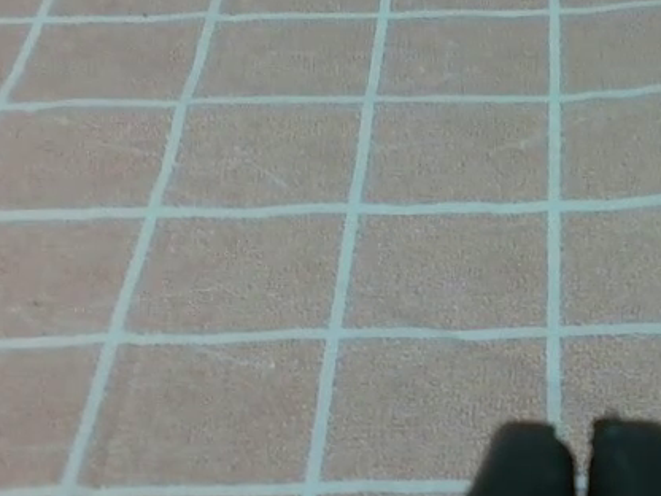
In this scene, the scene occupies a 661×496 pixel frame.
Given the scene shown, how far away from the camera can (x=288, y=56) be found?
0.396m

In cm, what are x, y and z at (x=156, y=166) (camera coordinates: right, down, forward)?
(-4.3, -2.1, 36.9)

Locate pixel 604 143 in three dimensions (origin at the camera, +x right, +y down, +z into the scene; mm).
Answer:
(68, -26, 355)

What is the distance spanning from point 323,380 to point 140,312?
4.8 centimetres

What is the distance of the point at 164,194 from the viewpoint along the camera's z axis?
36.1 centimetres

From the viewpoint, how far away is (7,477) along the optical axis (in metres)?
0.306

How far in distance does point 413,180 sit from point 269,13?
0.085 m

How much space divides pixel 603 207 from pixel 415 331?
0.058 metres

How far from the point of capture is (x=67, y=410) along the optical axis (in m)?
0.316

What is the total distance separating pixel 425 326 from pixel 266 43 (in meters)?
0.117

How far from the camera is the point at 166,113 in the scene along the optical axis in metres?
0.384

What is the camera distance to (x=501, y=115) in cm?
36.8

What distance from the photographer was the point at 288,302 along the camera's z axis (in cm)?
33.0

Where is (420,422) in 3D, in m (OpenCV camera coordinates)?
(0.019, 0.036, 0.301)

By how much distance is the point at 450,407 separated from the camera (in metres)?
0.303

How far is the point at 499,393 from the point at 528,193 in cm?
6.2

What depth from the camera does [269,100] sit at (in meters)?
0.383
